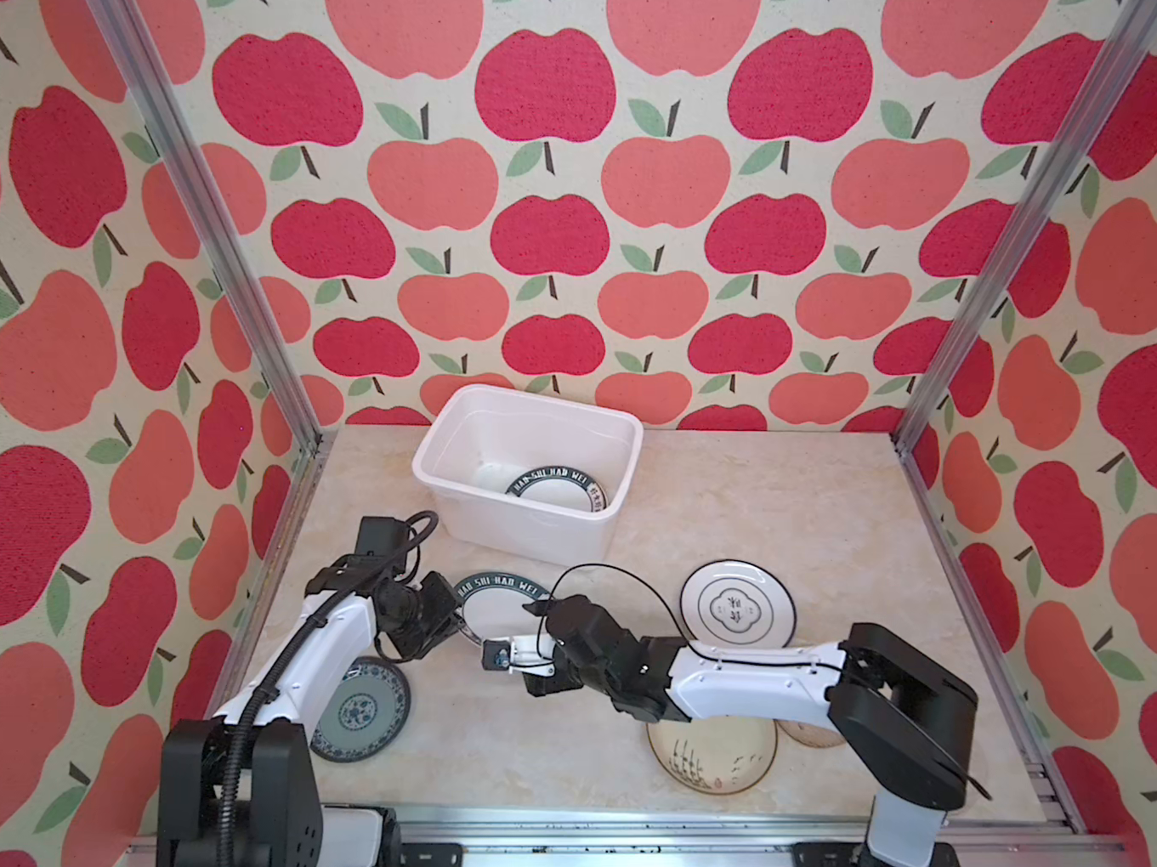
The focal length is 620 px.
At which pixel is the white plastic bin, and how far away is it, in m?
(473, 441), 1.087 m
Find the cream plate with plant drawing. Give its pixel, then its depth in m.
(713, 757), 0.838 m
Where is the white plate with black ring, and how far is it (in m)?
(726, 603), 0.993 m
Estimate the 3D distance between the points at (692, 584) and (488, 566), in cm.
34.1
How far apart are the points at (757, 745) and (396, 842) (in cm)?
47.1
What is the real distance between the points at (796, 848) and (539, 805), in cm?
32.5
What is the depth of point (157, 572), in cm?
82.4
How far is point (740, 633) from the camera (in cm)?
96.2
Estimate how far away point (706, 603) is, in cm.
99.2
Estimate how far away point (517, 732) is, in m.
0.870
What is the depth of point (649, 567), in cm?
104.5
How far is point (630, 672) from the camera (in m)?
0.680
